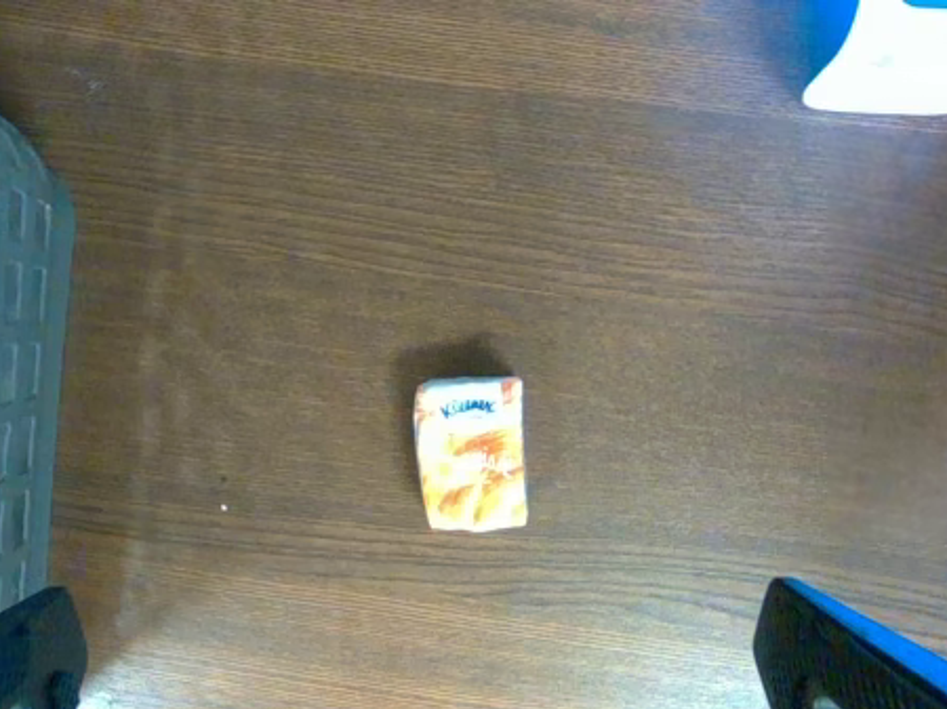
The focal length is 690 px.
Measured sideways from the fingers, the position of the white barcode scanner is 221 millimetres right.
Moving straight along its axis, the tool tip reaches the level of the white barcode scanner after 267 millimetres.
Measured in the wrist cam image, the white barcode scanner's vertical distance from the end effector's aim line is 70 millimetres up.
